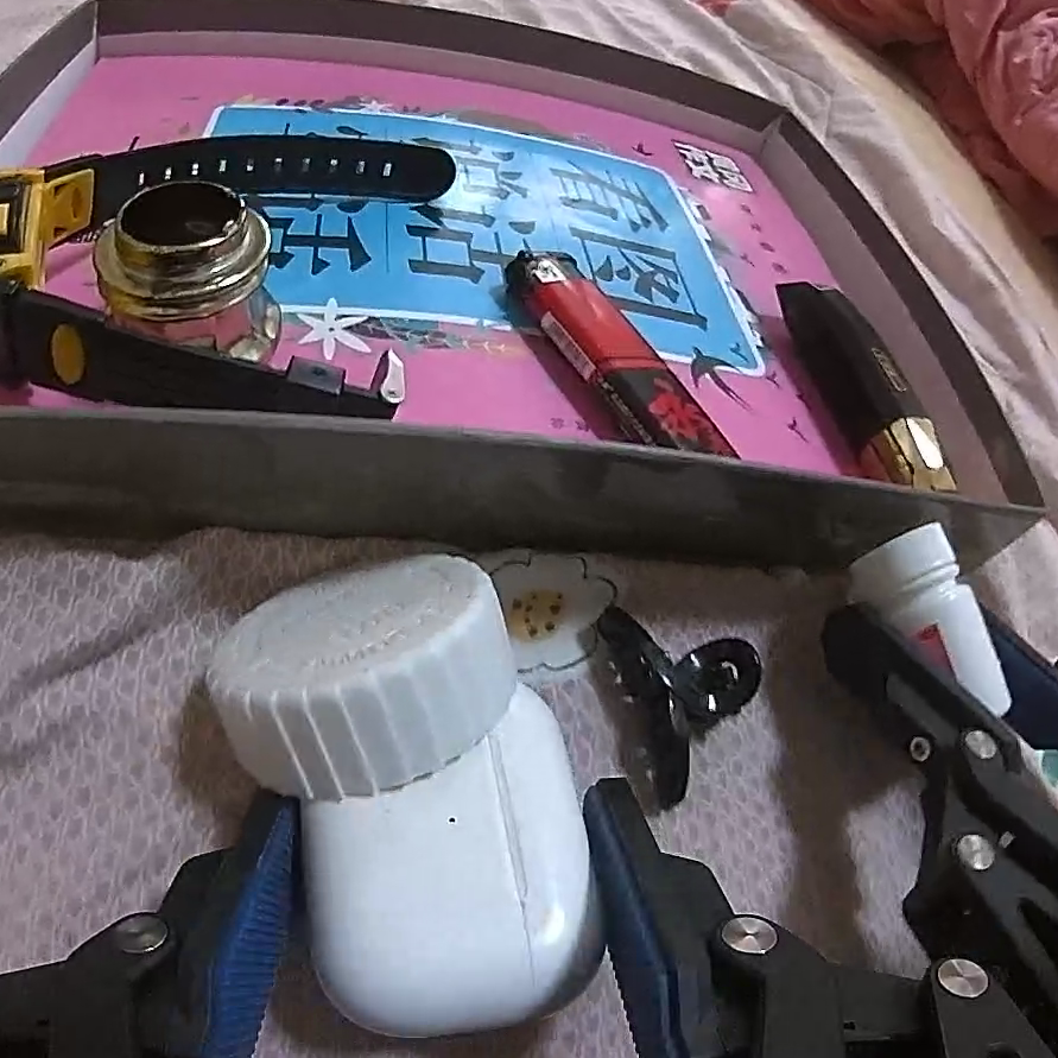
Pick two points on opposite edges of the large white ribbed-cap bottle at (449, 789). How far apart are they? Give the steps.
Real span ≈ 4.3 cm
Edge pixels: (302, 847), (564, 745)
Span in the image = √((564 − 302)² + (847 − 745)²) = 281 px
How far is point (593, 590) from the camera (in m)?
0.155
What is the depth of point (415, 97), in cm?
22.7
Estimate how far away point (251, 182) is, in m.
0.169
